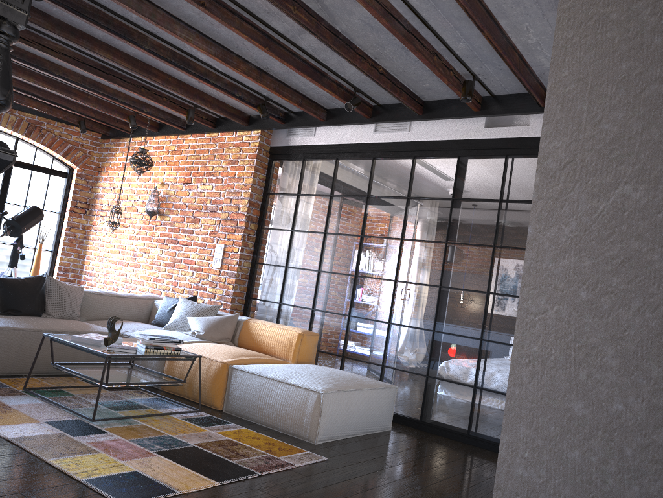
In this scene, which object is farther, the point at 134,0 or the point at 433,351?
the point at 433,351

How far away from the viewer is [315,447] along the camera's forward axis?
3.66 m

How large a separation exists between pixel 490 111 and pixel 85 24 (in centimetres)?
322

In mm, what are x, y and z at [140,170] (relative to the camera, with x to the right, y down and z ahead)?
(-2186, -941, 6559)

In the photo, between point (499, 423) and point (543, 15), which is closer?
point (543, 15)

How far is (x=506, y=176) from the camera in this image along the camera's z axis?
463cm

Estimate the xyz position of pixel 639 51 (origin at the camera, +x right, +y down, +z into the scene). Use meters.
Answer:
(0.32, -0.21, 0.61)

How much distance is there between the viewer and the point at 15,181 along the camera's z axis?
4032cm

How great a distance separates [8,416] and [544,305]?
3.45m

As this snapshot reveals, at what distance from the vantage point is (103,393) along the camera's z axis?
4.17m

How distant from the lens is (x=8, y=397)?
3.66 metres

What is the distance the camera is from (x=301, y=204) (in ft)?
19.2

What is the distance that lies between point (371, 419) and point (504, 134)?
98.1 inches

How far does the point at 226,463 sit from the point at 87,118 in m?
5.77

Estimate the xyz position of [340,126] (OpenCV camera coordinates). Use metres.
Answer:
(0.09, -1.24, 5.66)

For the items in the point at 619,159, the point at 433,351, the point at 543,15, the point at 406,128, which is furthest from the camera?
the point at 406,128

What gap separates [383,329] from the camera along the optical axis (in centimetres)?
507

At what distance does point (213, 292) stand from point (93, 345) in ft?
7.85

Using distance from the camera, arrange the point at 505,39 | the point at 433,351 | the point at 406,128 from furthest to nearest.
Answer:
the point at 406,128 > the point at 433,351 > the point at 505,39

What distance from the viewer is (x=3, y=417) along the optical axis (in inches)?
126

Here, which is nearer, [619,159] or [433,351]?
[619,159]

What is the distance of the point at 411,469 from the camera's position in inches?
138

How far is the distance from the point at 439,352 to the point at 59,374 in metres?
3.08
